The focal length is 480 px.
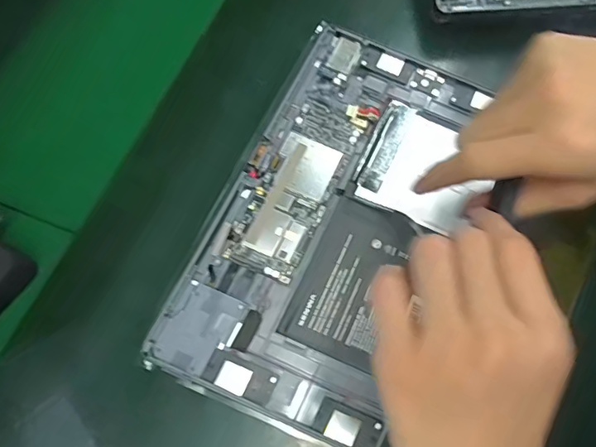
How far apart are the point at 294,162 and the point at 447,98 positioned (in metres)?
0.119

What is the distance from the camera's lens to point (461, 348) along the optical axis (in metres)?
0.170

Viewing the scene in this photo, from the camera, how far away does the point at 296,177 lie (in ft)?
1.029

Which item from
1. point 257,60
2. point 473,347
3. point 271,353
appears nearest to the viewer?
point 473,347

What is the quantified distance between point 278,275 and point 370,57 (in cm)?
17.0

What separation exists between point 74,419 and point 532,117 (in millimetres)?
300

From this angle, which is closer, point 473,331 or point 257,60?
point 473,331

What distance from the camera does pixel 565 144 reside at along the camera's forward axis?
19.7 cm

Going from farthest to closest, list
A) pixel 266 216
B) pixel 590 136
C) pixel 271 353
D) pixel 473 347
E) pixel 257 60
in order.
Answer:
1. pixel 257 60
2. pixel 266 216
3. pixel 271 353
4. pixel 590 136
5. pixel 473 347

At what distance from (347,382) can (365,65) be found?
0.216 metres

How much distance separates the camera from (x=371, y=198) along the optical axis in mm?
305

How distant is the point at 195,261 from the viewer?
29.5 cm

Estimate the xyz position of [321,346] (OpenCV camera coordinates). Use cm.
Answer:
(1.4, 7.1, 27.6)

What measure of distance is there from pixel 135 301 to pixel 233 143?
0.422 feet

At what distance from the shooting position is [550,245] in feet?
1.061

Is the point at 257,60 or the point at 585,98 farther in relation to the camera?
the point at 257,60

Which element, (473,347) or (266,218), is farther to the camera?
(266,218)

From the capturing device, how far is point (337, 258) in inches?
11.53

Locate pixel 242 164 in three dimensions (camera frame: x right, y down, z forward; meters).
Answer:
(-0.034, -0.038, 0.318)

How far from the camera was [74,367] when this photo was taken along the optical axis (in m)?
0.305

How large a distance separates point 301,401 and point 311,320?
4.5 cm

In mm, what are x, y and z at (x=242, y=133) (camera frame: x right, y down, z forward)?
(-39, -66, 365)

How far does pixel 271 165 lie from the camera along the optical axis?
0.317m
